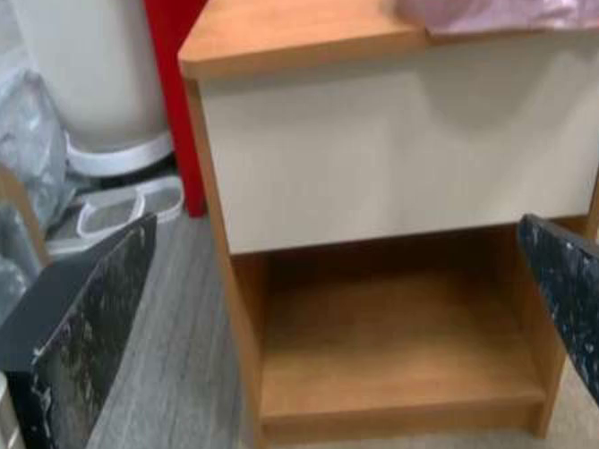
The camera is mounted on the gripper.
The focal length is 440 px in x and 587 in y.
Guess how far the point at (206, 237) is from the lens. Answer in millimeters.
Its depth is about 951 mm.
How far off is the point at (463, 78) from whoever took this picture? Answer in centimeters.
The point at (463, 78) sits about 36.8 cm away.
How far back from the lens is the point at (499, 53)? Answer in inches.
That's 14.1 in.
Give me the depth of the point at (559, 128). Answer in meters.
0.387 m from the camera.
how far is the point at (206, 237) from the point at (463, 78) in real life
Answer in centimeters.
The distance is about 68.8 cm.
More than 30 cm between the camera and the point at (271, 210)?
Yes
